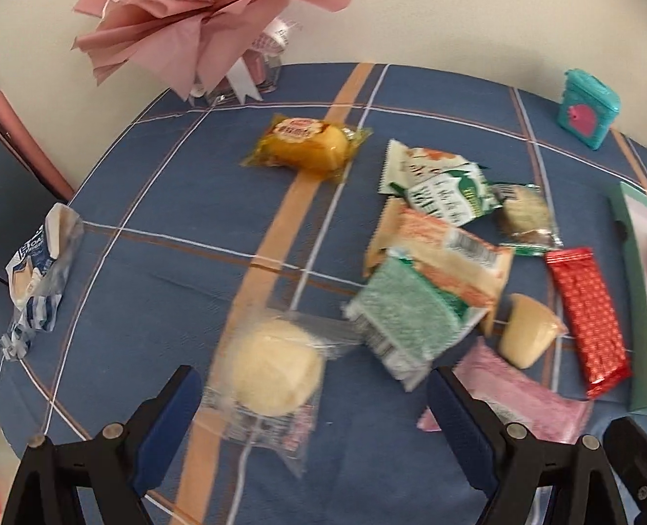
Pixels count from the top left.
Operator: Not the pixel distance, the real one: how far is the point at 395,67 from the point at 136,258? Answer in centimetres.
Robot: 43.5 cm.
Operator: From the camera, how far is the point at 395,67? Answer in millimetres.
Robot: 380 mm.
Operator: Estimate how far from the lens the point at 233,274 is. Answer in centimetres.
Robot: 23.2 cm.
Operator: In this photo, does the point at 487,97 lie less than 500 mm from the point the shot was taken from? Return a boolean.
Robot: True
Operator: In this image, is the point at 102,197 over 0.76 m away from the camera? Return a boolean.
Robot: False
